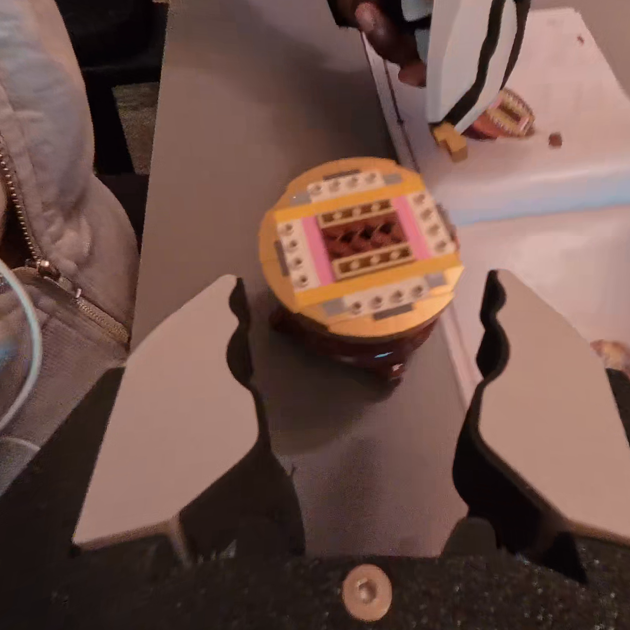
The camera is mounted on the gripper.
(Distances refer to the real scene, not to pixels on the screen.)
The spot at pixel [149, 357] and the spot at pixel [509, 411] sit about 7.5 centimetres from each other.
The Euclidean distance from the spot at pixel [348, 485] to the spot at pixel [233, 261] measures 13.2 centimetres.
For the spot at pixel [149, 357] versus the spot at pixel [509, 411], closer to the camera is the spot at pixel [509, 411].
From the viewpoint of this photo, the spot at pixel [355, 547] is 17.5 centimetres away.
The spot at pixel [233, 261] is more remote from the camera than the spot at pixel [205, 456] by 16.5 centimetres.
